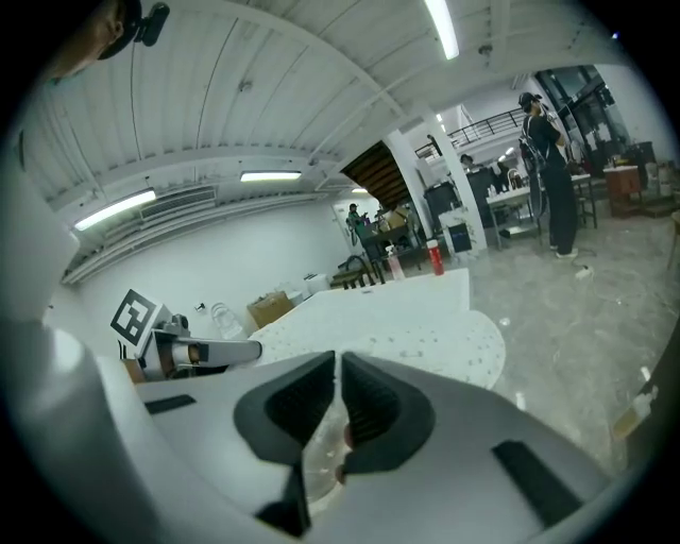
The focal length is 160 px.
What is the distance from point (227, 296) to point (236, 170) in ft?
7.589

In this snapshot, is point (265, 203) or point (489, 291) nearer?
point (489, 291)

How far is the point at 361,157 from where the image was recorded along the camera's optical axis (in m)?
3.386

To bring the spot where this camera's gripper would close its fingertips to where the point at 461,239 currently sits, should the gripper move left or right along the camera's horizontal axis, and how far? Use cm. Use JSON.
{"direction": "right", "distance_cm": 182.7}

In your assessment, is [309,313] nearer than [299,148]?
Yes

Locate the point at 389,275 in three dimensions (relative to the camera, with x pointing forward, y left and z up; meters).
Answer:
(3.309, -0.993, -0.039)

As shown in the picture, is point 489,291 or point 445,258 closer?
point 489,291

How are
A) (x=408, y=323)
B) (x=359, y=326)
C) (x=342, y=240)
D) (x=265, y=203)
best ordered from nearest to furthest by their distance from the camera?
(x=408, y=323) < (x=359, y=326) < (x=265, y=203) < (x=342, y=240)

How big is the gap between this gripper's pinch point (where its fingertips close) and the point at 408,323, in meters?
0.607

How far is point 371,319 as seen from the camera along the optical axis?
796 millimetres

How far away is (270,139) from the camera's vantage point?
6.142ft

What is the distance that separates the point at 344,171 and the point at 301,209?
155.4cm

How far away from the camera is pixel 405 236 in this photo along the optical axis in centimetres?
314.8

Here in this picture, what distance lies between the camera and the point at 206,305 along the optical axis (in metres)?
2.408

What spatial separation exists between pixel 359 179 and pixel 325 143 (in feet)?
5.319

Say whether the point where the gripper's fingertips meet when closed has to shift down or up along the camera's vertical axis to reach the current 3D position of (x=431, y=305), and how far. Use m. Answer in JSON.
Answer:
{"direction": "down", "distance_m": 0.089}

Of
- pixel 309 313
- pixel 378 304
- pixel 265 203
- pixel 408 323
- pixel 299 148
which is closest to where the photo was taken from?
pixel 408 323

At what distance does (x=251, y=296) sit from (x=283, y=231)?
5.753 ft

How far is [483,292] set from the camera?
131.9 cm

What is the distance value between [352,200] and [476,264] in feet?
14.674

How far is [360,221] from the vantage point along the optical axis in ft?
13.939

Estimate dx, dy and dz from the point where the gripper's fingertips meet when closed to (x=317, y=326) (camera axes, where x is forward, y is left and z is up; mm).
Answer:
(861, 151, -278)

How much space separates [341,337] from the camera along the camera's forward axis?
0.742 meters

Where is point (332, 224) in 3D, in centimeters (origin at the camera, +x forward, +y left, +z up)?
(492.9, 32.9, 155.6)

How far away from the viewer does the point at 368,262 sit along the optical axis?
4.195 meters

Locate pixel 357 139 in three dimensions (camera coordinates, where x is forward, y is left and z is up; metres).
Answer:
(2.727, -0.310, 2.767)

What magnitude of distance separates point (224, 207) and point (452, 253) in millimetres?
4074
